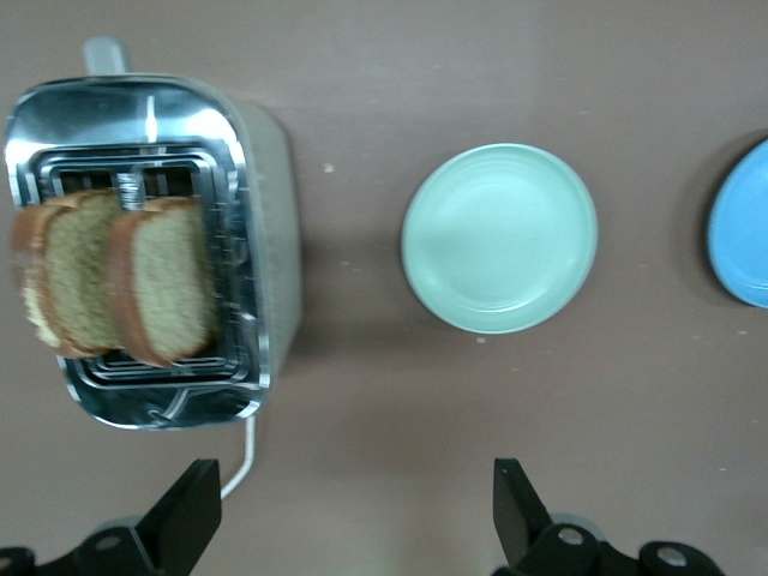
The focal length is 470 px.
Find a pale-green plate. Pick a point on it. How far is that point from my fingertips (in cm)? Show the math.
Where the fingertips would meet: pixel (358, 468), depth ≈ 16.4 cm
Pale-green plate: pixel (501, 237), depth ≈ 49.7 cm
Forward = object depth - fingertip depth = 49.7 - 16.4 = 33.3 cm
Right of the fingertips ≈ 13.1 cm
Down from the fingertips ≈ -12.2 cm
Distance = sqrt(forward^2 + right^2 + down^2) = sqrt(33.3^2 + 13.1^2 + (-12.2)^2) = 37.8 cm
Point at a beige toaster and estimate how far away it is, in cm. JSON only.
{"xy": [269, 239], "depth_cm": 34.7}
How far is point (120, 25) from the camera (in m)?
0.432
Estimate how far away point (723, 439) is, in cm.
58.9
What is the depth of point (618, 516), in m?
0.617
